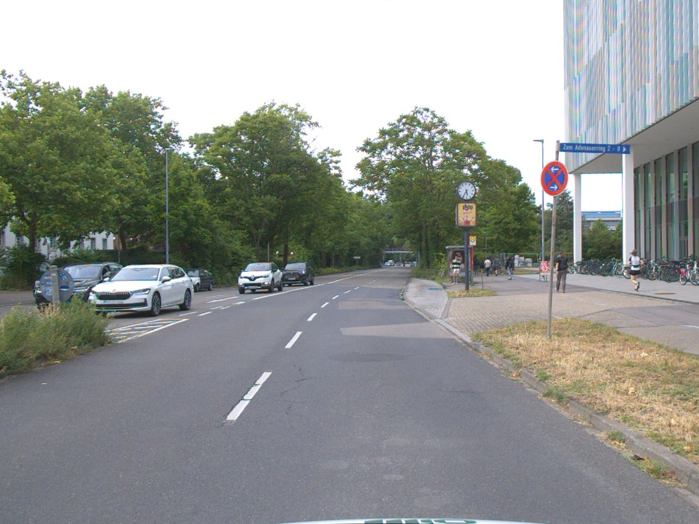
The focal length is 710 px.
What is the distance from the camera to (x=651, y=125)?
37.3 metres

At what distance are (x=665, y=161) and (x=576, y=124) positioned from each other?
825 centimetres

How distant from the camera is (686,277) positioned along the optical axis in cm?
3107

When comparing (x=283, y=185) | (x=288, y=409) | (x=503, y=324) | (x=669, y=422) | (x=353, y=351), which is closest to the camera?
(x=669, y=422)

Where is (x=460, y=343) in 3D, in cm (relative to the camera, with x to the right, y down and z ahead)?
(228, 159, 1433)

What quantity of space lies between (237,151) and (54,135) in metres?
26.6

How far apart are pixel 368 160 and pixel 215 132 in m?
15.4

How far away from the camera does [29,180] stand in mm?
37640

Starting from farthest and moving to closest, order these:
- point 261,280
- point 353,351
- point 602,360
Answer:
point 261,280 → point 353,351 → point 602,360

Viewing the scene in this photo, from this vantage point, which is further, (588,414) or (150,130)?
(150,130)

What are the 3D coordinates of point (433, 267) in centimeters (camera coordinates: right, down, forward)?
(801, 46, 6705)

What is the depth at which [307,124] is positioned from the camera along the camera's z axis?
77380 mm

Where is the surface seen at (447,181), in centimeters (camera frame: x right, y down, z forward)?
(912, -717, 6556)

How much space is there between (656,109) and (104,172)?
30.2 metres

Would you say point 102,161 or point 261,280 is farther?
point 102,161

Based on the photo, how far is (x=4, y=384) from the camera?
9.02m

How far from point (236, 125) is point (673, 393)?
57.2 meters

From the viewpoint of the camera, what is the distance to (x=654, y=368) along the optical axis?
9534 mm

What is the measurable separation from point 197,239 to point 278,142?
19663mm

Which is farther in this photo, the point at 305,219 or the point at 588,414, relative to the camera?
the point at 305,219

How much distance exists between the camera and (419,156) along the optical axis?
2795 inches

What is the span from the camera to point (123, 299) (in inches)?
810

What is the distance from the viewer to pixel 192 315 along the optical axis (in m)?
22.9
